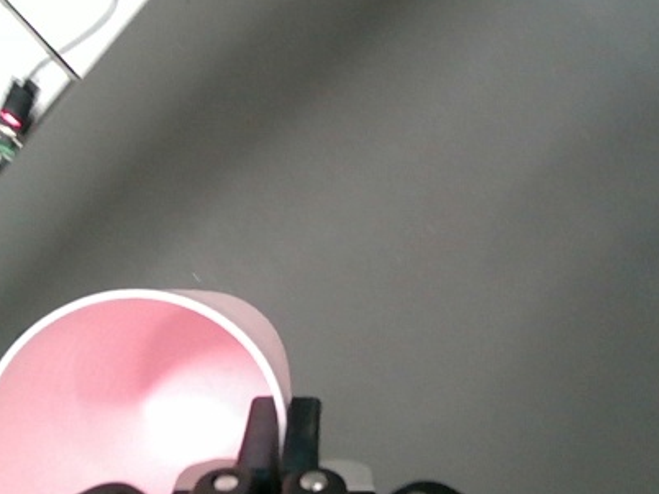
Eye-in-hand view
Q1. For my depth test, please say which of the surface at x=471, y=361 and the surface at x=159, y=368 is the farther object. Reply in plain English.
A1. The surface at x=471, y=361 is the farther one.

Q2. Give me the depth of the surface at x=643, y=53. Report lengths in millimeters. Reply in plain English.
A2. Somewhere near 561 mm.

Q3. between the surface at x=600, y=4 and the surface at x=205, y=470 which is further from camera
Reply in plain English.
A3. the surface at x=600, y=4

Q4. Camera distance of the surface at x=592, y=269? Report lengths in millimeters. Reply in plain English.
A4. Estimated at 594 mm.

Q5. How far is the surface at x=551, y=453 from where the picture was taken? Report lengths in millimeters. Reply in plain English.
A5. Maybe 622 mm.

